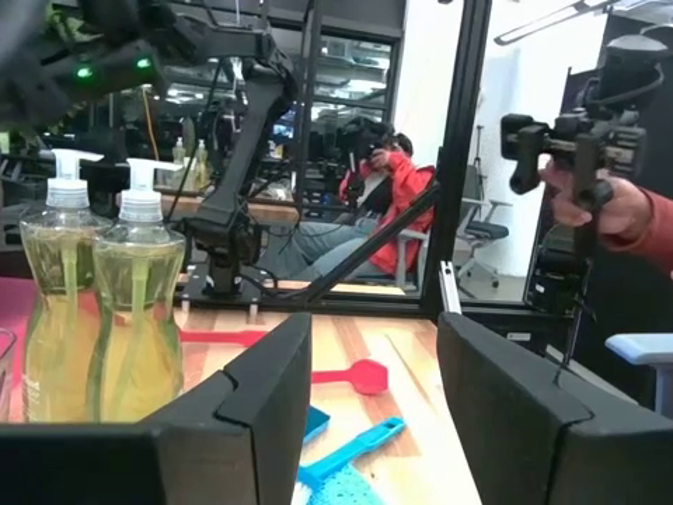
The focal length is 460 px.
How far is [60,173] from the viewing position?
0.337m

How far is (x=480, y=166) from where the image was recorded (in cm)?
448.0

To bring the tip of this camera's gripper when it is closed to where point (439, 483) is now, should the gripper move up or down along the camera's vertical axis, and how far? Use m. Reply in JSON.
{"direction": "down", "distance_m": 0.179}

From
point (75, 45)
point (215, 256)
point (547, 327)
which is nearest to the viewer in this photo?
point (75, 45)

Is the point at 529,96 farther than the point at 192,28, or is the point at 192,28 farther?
the point at 529,96

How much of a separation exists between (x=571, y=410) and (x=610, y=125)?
0.471 m

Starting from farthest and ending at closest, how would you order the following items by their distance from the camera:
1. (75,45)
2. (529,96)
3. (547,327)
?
1. (529,96)
2. (547,327)
3. (75,45)

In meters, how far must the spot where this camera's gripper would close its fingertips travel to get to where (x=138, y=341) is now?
0.267

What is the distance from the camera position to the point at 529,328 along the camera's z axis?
2.684 ft

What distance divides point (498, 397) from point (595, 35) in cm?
507.5

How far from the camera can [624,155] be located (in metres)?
0.433

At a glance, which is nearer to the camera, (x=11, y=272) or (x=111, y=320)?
(x=111, y=320)

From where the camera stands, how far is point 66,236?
0.317 m

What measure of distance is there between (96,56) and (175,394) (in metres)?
0.372

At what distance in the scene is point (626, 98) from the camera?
44.6 centimetres

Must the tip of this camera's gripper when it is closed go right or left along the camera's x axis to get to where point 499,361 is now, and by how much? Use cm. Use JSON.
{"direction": "right", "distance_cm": 1.8}

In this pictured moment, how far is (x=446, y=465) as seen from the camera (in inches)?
16.20

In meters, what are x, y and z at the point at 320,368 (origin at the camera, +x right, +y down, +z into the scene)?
(-0.020, 0.146, 0.570)

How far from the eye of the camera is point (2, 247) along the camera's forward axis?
0.601 m

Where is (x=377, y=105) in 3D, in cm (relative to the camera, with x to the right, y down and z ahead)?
(40.6, -143.5, 446.7)

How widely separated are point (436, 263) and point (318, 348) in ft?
0.866

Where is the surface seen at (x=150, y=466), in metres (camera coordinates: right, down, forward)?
(-0.015, 0.017, 0.035)

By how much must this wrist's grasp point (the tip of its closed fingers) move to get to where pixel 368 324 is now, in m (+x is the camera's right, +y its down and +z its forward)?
(0.041, 0.097, 0.627)

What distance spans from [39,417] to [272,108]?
0.549m

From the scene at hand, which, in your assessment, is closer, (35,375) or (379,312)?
(35,375)

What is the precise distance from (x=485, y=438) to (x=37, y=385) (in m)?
0.372

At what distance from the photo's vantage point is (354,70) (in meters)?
4.427
